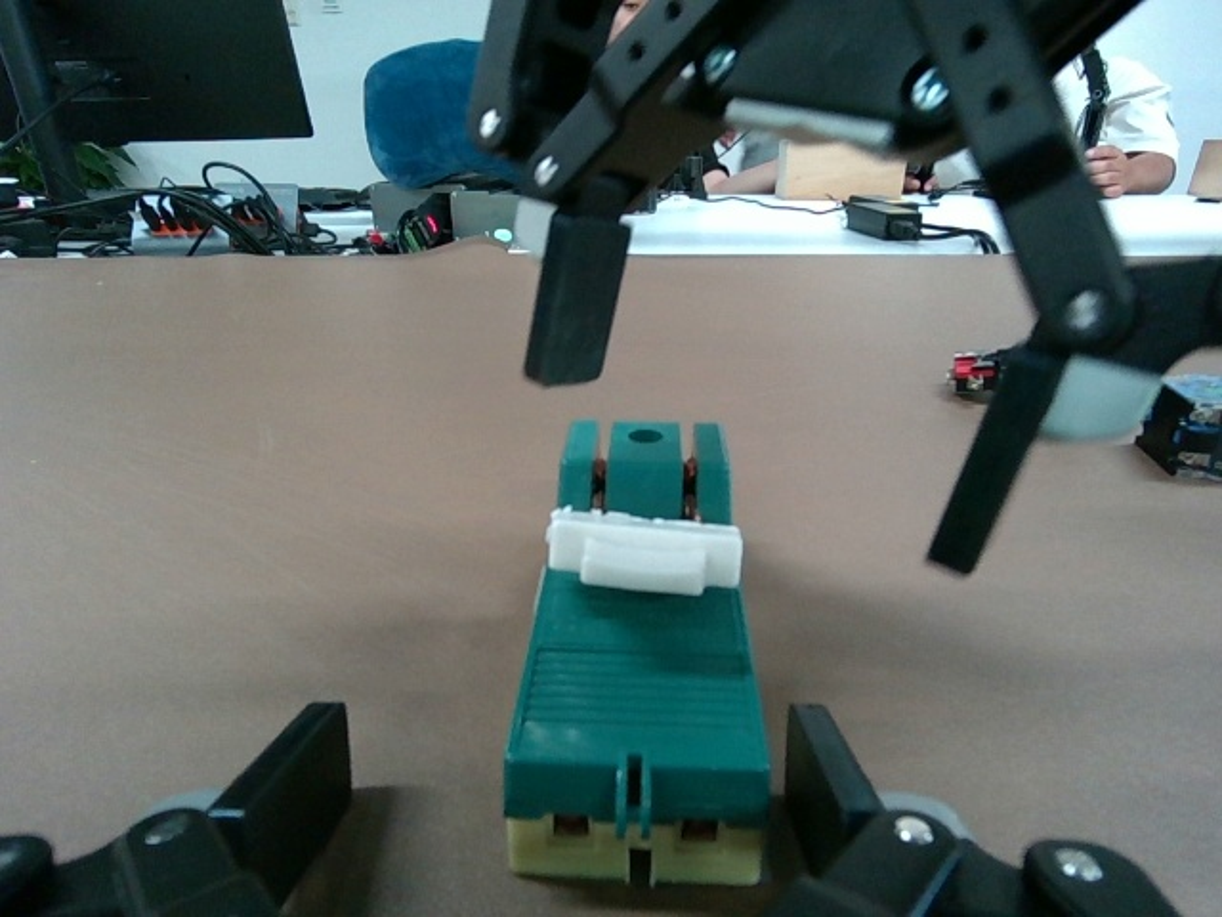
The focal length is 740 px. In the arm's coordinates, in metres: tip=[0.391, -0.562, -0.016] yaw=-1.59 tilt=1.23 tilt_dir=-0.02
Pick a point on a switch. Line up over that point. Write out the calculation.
Switch: at (640, 669)
Spot straight below the gripper: (570, 746)
Offset right in the picture ≈ 0.014 m
Offset up in the picture ≈ -0.016 m, ignoring height (the point only appears above the landing spot because of the viewpoint)
Picture right, in the arm's axes = (cos(yaw), sin(yaw)) = (cos(-1.59), sin(-1.59)) = (-0.019, -1.000)
Picture up, in the arm's axes = (-sin(yaw), cos(yaw)) = (1.000, -0.019)
Move = offset right · picture right + offset up · picture up = 0.014 · (-0.019, -1.000) + (-0.016) · (1.000, -0.019) = (-0.016, -0.014) m
Goal = tip + move = (0.391, -0.562) + (-0.016, -0.014) = (0.375, -0.576) m
Length of the move = √((-0.016)² + (-0.014)²) = 0.021 m
Lined up to begin with (within 0.02 m)? 0.021 ≥ 0.02, so no
